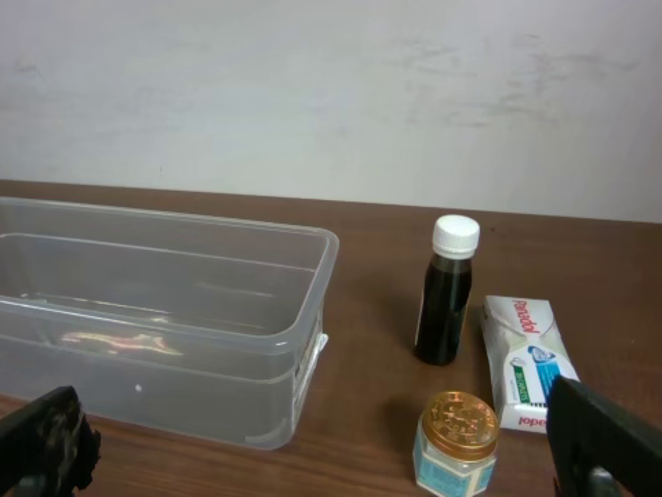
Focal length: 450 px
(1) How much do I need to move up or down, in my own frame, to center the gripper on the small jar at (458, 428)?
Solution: down: 111 mm
